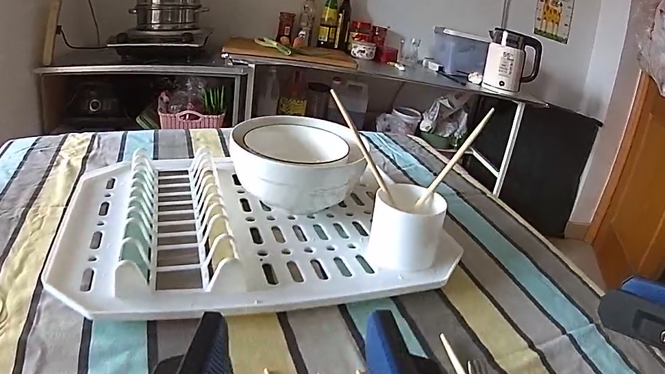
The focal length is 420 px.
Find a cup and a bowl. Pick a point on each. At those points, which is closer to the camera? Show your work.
Cup: at (405, 238), depth ≈ 36.5 cm
Bowl: at (302, 164), depth ≈ 40.6 cm
Comparison: 36.5 < 40.6
Closer to the camera: cup
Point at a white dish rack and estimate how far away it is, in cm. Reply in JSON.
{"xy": [154, 238], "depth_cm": 39.0}
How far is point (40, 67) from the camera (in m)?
1.16
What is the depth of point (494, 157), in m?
1.63
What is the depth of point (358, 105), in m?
1.66
